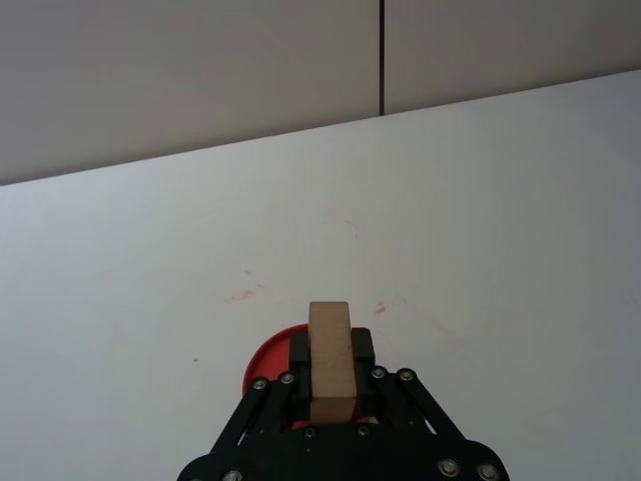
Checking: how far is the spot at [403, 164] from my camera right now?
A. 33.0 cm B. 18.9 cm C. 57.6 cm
A.

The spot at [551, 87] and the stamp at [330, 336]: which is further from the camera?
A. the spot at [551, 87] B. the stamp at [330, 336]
A.

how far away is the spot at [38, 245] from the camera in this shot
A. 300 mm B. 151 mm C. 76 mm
A.

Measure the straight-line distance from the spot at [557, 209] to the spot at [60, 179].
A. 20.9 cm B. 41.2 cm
B.

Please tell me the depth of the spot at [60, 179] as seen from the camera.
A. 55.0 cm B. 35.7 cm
B.

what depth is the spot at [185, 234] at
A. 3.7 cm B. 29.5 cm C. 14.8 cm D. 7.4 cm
B.

